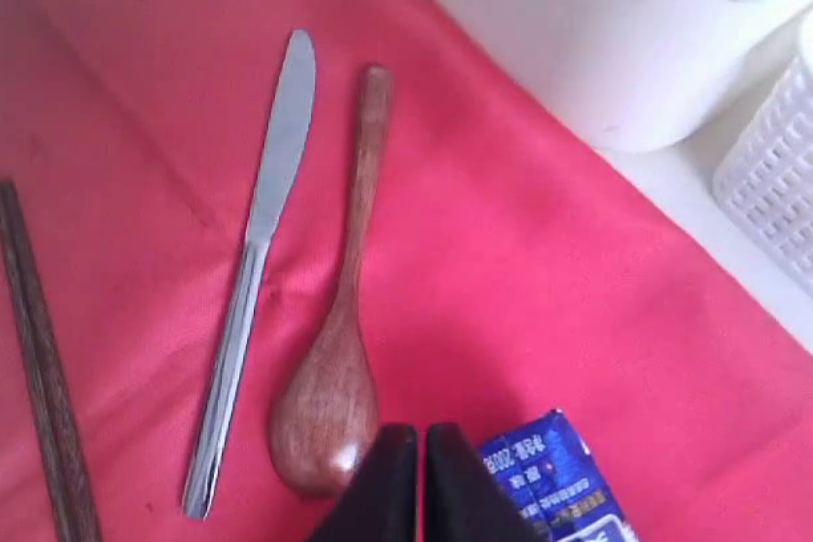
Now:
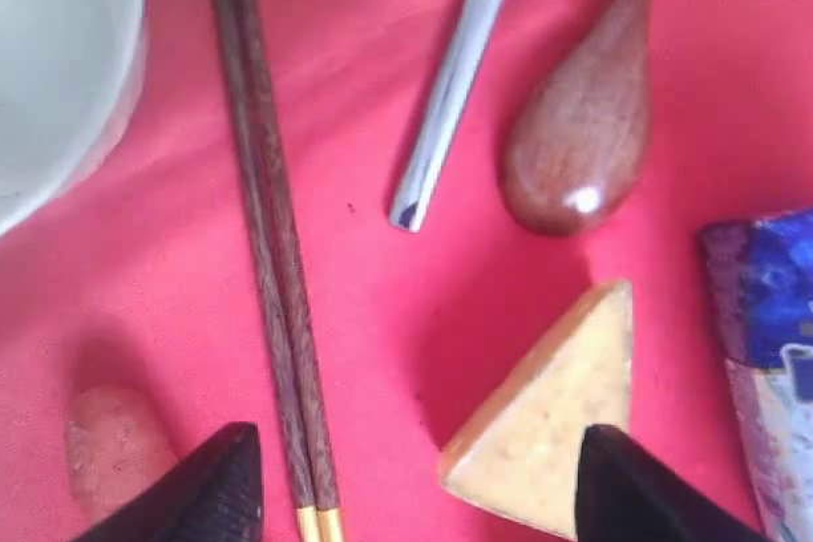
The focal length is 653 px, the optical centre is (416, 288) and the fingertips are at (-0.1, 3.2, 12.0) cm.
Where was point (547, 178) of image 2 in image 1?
[303, 452]
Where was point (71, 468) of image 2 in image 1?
out of view
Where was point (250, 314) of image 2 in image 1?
out of view
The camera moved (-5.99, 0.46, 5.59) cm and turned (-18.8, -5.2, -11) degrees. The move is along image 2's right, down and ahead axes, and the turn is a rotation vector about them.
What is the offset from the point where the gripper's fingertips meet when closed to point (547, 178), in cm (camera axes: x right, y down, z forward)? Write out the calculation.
Same point in image 1: (303, 452)
Lens distortion: small
With the camera's turn undone = (303, 452) rotated by (18.8, 5.2, 11) degrees = (357, 217)
Parallax in x = 357 - 547 = -190 px
Pixels from centre = 357 - 416 = -59 px
Depth = (focal length * move right - pixels from centre * move ahead) / parallax = (653 * (-5.99) - (-59) * 5.59) / (-190) = (-3911.47 - (-329.81)) / (-190) = -3581.66 / (-190) = 18.9 cm
Right of the camera = (x - centre x) * depth / focal length = (547 - 416) * 18.9 / 653 = 3.8 cm
Down from the camera = (y - centre y) * depth / focal length = (178 - 288) * 18.9 / 653 = -3.2 cm
From the fingertips = (right, down, depth) - fingertips = (3.8, -3.2, 18.9) - (-0.1, 3.2, 12.0) = (3.9, -6.4, 6.9) cm
Between the fingers? no
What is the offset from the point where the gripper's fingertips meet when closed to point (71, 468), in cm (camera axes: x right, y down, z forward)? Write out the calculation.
Same point in image 1: out of view, so can't triangulate
Estimated depth ≈ 18.6 cm
Right of the camera = (x - centre x) * depth / focal length = (71 - 416) * 18.6 / 653 = -9.8 cm
Down from the camera = (y - centre y) * depth / focal length = (468 - 288) * 18.6 / 653 = 5.1 cm
From the fingertips = (right, down, depth) - fingertips = (-9.8, 5.1, 18.6) - (-0.1, 3.2, 12.0) = (-9.7, 1.9, 6.6) cm
Between the fingers? no
